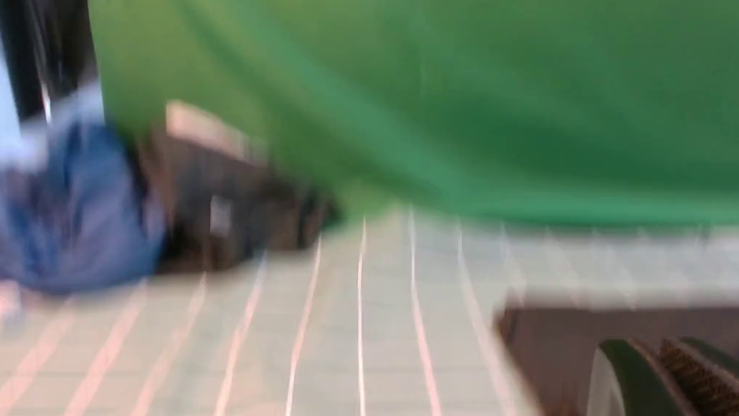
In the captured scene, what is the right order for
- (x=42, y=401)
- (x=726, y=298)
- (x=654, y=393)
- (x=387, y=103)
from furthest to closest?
(x=387, y=103) > (x=726, y=298) > (x=42, y=401) > (x=654, y=393)

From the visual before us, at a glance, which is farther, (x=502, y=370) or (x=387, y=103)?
(x=387, y=103)

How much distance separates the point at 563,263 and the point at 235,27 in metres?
0.391

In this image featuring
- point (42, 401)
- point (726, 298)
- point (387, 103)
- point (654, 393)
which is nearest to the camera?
point (654, 393)

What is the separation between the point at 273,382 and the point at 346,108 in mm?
324

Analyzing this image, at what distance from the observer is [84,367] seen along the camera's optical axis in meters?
0.462

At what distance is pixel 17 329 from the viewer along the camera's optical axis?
50.4 cm

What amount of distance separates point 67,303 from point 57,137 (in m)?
0.154

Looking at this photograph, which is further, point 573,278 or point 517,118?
point 517,118

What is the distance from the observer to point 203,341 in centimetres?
48.7

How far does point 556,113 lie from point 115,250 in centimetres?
44.5

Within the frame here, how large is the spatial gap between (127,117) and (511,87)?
1.311 feet

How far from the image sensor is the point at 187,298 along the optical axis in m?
0.543

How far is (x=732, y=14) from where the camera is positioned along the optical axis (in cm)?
63.7

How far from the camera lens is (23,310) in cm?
52.7

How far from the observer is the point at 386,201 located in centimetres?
69.9

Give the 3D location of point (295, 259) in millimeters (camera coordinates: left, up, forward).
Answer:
(67, -47, 606)

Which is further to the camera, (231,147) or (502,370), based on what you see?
(231,147)

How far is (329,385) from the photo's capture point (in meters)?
0.440

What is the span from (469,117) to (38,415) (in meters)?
0.466

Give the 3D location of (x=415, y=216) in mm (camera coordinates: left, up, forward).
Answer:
(-48, -9, 685)

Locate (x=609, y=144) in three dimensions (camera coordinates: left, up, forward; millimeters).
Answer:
(-254, 67, 691)

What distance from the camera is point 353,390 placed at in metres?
0.436
